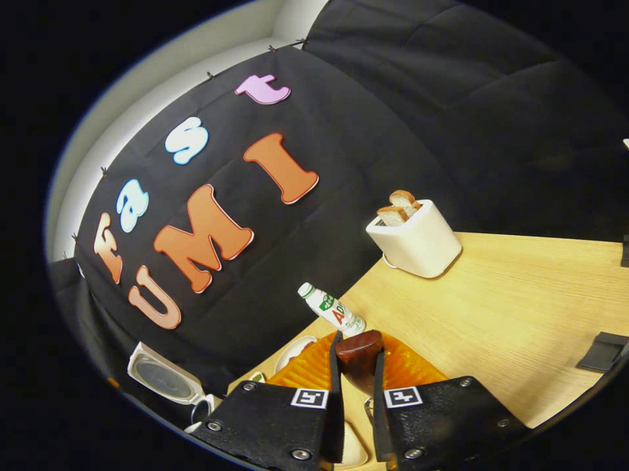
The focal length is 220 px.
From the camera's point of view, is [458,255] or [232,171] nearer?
[458,255]

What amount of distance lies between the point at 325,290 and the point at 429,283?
0.458m

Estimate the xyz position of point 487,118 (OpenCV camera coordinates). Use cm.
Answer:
(53.0, -45.4, 39.9)

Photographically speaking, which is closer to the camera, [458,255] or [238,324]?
[458,255]

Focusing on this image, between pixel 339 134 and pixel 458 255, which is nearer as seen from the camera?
pixel 458 255

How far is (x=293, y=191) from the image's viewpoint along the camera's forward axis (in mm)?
746

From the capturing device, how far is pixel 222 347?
76.4cm

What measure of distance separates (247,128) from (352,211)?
0.575 metres

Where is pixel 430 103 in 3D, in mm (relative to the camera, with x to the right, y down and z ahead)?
(400, -576, 547)

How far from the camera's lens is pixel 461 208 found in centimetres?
79.2

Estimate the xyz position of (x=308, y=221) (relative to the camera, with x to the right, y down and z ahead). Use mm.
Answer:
(-23, -57, 759)

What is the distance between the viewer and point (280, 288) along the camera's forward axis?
0.767 metres

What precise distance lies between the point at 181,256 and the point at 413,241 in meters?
0.801

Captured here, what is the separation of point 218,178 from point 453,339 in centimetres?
86.3

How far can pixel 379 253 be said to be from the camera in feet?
2.617

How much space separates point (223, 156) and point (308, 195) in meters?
0.388

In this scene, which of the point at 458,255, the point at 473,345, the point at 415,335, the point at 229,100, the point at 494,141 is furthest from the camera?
the point at 229,100

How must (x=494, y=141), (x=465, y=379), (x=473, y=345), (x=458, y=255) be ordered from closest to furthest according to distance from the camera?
(x=465, y=379), (x=473, y=345), (x=458, y=255), (x=494, y=141)

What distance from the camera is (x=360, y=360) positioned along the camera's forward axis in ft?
0.300

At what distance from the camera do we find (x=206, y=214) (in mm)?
710

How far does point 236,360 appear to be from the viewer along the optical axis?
0.778 metres

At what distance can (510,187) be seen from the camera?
1.601 feet

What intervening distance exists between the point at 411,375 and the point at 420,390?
18mm
